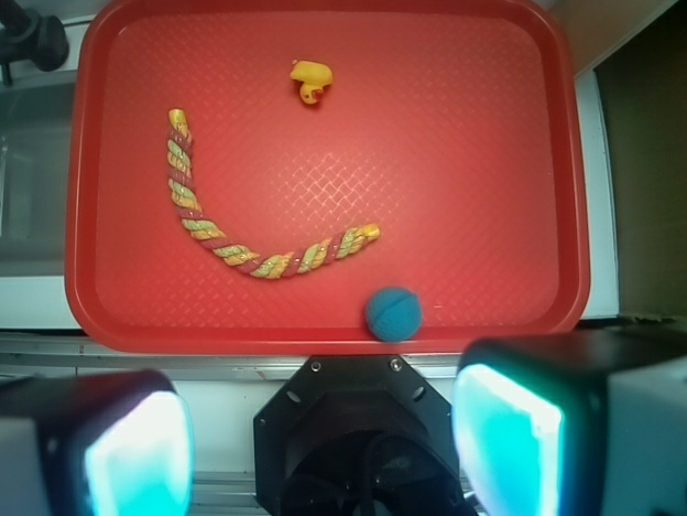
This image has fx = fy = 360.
Query: Please tell me whether the ball located at (393, 313) or pixel (366, 190) is farther from the camera. Answer in a sentence.
Result: Pixel (366, 190) is deeper.
